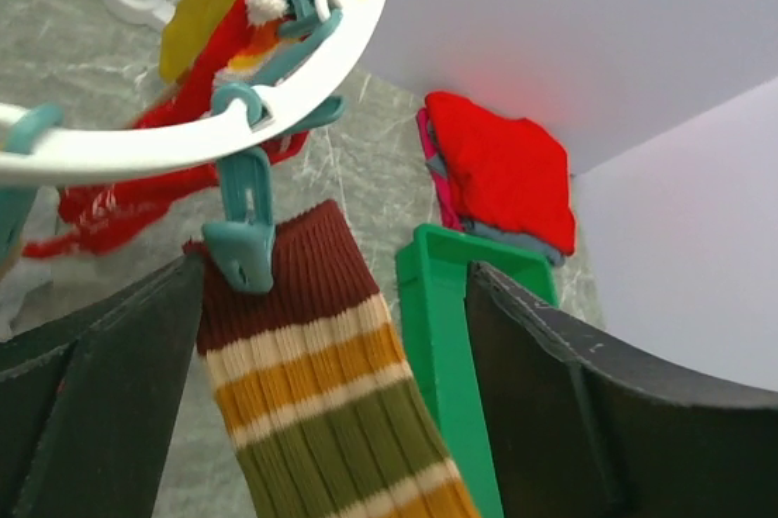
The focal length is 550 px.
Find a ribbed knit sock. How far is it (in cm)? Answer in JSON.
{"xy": [339, 448], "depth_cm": 18.7}
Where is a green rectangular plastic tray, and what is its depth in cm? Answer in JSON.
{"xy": [443, 278], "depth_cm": 72.1}
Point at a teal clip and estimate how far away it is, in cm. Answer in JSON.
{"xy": [239, 242], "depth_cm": 16.3}
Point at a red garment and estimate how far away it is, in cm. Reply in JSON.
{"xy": [508, 169], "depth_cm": 82.0}
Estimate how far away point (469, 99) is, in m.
0.86
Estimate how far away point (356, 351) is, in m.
0.20
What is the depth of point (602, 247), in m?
0.98
